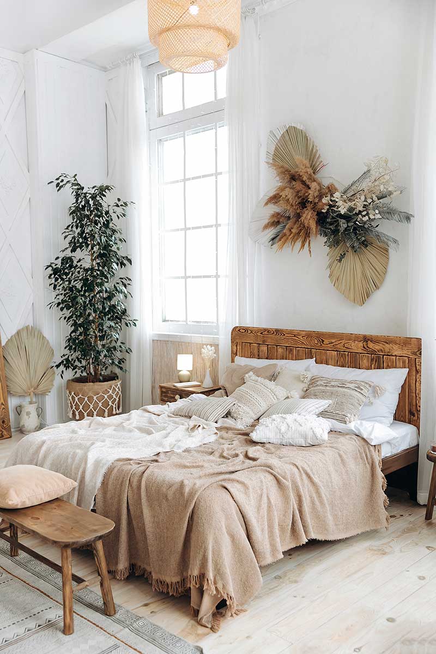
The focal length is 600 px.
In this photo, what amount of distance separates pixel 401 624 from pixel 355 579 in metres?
0.39

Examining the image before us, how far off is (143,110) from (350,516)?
415 cm

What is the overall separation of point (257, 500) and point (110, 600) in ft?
2.37

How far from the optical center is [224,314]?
15.9 feet

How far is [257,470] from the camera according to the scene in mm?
2756

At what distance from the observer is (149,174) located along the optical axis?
5.59 meters

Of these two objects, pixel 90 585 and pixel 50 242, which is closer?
pixel 90 585

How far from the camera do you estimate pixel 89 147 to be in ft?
19.2

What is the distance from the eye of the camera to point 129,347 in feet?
19.0

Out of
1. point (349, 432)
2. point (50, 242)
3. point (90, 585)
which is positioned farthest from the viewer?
point (50, 242)

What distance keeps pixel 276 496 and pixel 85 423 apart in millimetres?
1461

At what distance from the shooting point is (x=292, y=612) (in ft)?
8.05

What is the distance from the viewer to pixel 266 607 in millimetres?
2494

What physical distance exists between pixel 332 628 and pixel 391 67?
130 inches

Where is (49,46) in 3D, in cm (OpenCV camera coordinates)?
(-151, -251, 536)

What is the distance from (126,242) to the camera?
568 centimetres

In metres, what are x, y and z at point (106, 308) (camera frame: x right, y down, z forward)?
(-0.99, -0.17, 5.29)

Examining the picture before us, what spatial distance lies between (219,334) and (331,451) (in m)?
1.97

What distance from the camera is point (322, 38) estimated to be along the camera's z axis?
4.23 m

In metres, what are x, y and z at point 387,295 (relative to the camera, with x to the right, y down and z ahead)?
(1.12, -0.21, 3.95)

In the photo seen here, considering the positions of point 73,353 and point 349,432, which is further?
point 73,353

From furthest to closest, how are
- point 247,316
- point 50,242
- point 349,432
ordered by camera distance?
point 50,242 → point 247,316 → point 349,432

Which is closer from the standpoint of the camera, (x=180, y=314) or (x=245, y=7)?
(x=245, y=7)
